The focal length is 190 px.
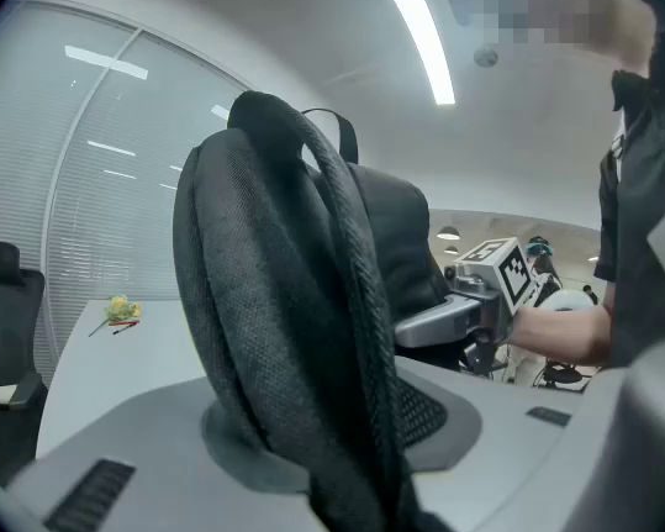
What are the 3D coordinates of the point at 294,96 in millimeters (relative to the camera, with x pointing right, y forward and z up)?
(-379, 1420, 1635)

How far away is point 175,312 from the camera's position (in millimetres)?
825

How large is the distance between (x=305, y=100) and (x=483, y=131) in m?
2.386

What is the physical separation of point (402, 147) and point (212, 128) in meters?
2.656

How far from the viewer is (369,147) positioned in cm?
260.4

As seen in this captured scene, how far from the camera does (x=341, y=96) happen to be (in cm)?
190.8

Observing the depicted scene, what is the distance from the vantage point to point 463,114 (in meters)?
1.832

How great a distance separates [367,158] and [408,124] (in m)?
0.884

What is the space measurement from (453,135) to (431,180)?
77.2 cm

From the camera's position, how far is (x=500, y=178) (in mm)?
1892

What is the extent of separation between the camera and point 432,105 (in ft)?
6.129

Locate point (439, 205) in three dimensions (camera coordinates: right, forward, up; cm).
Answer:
(157.6, 243.9, 89.7)

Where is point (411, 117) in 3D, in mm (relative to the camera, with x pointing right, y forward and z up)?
(1150, 2191, 2194)

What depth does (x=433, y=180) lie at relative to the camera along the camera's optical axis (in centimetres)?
244.0

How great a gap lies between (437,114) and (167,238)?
132.26 inches

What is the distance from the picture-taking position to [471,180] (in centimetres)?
213.4

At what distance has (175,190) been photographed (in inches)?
35.63
